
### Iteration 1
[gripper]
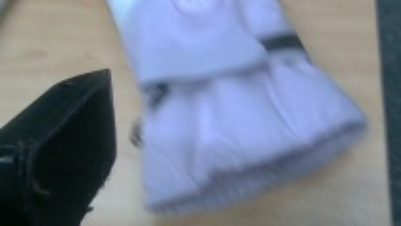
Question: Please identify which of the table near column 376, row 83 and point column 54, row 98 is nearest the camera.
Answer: Point column 54, row 98.

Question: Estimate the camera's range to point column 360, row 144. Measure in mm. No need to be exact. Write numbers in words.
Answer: Two hundred twenty-five millimetres.

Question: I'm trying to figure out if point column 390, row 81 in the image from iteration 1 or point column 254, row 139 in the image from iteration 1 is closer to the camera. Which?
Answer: Point column 254, row 139 in the image from iteration 1.


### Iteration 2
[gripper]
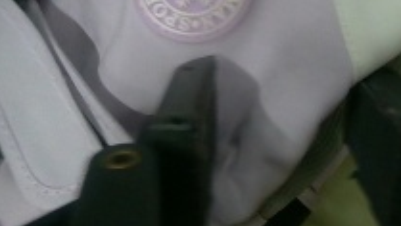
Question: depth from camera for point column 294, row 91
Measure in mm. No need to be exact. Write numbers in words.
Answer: Eighty-nine millimetres.

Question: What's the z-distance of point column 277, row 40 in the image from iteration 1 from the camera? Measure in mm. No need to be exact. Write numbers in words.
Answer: Two hundred twenty-nine millimetres.

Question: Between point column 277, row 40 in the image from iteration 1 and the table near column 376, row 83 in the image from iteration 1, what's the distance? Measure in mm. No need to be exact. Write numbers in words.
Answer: Seventy-one millimetres.

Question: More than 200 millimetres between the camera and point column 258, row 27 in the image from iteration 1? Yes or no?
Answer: Yes.

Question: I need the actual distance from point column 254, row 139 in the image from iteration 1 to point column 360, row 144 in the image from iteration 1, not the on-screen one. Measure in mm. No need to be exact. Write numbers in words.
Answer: Seventy-one millimetres.

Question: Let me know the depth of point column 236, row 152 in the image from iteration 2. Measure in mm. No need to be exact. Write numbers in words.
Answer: Ninety-four millimetres.

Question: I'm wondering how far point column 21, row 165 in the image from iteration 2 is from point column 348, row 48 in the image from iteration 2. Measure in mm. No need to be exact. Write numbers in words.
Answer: Seventy-three millimetres.

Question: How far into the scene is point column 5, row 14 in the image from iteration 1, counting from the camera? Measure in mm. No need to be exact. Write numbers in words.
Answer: Three hundred twenty-seven millimetres.

